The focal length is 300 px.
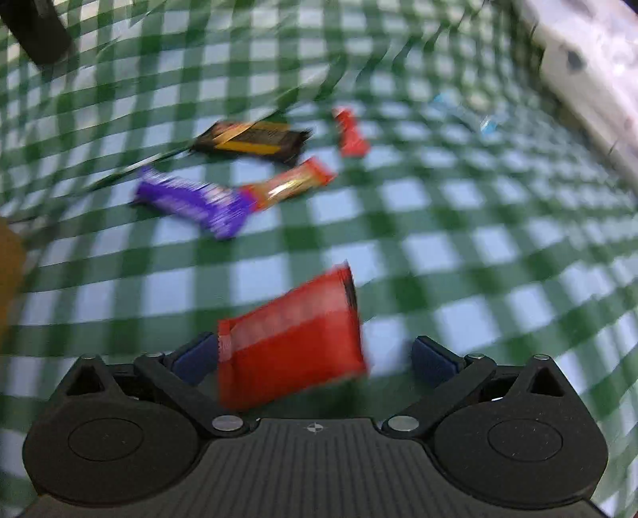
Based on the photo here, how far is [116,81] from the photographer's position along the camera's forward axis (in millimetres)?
250

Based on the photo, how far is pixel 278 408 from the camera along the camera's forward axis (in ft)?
0.419

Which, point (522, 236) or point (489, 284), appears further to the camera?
point (522, 236)

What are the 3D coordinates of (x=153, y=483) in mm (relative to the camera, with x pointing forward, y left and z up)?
(35, 28, -37)

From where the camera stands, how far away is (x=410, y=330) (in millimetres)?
157

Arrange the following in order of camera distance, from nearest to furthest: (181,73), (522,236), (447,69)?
1. (522,236)
2. (181,73)
3. (447,69)

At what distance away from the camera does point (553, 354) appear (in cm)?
14.2

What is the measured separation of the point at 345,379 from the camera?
139 millimetres

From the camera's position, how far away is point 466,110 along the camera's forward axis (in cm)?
35.9

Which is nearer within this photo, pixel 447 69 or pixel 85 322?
pixel 85 322

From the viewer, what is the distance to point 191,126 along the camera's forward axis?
28.1cm

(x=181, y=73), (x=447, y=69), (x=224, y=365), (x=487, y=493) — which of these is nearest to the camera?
(x=487, y=493)

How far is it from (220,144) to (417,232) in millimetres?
186

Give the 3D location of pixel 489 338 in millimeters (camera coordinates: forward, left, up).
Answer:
(153, -103, -43)

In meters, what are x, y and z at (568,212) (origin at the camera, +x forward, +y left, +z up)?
(0.234, -0.274, 0.060)

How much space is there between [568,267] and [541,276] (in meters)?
0.036

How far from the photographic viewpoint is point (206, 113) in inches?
11.21

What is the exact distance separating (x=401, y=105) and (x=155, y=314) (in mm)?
370

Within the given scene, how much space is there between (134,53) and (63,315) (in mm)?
306

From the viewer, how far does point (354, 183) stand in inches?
9.30

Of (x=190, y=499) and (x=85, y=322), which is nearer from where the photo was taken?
(x=190, y=499)

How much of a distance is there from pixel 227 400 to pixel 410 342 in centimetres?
9.8

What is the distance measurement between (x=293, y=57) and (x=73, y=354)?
371 mm
